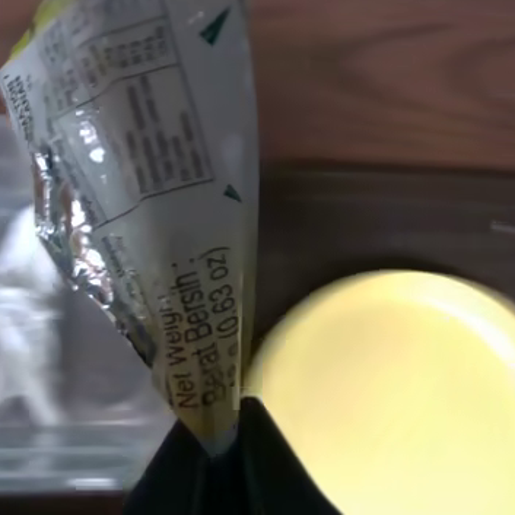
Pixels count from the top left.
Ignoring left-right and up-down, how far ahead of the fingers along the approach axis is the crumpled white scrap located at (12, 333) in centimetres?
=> 13.4 cm
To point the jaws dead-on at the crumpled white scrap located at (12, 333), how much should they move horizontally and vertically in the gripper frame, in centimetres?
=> left by 10.9 cm and down by 7.5 cm
